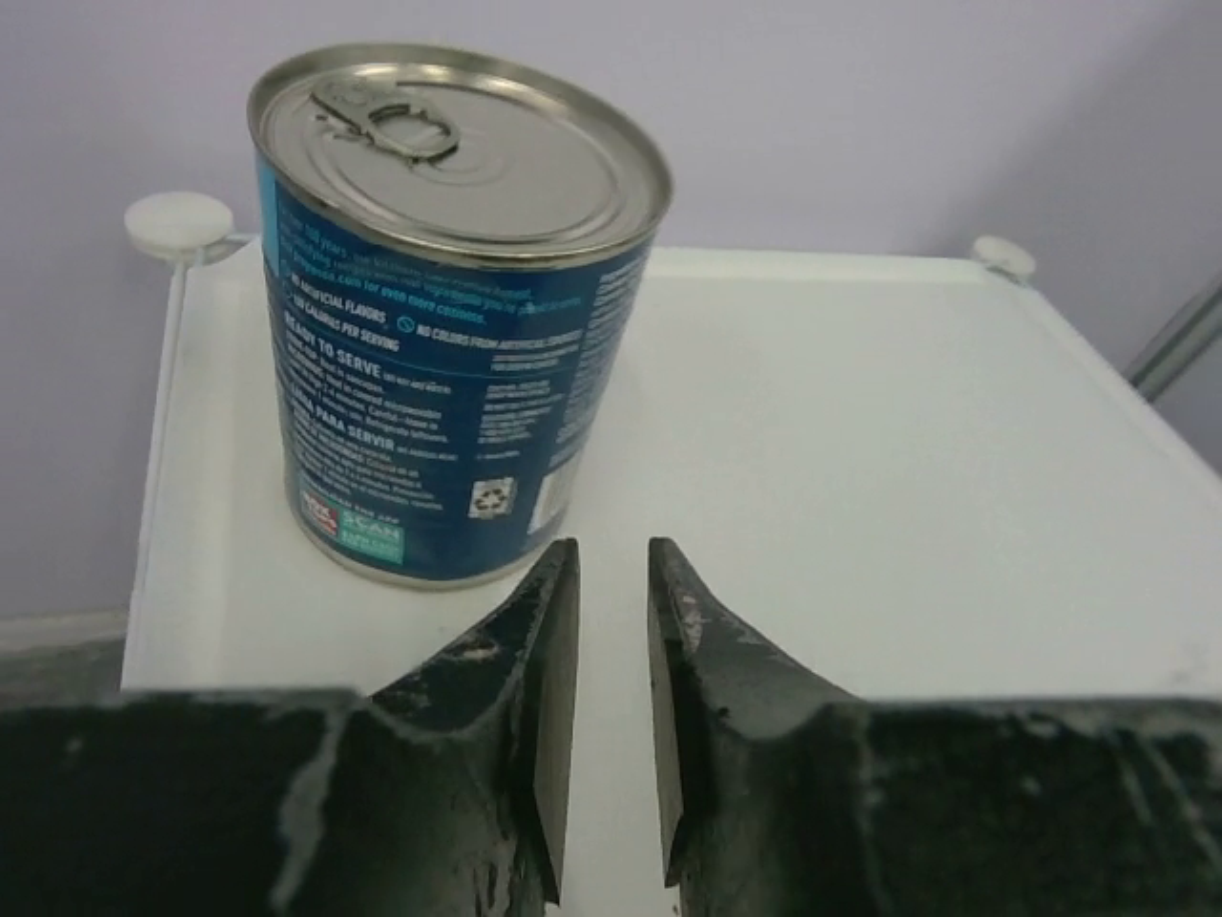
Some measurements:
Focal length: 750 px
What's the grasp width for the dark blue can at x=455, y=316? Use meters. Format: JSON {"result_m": 0.078}
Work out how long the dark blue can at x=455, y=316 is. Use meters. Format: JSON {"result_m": 0.131}
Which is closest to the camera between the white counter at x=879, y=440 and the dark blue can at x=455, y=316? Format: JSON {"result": "dark blue can"}
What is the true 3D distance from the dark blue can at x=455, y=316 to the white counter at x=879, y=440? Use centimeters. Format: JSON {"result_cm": 19.8}
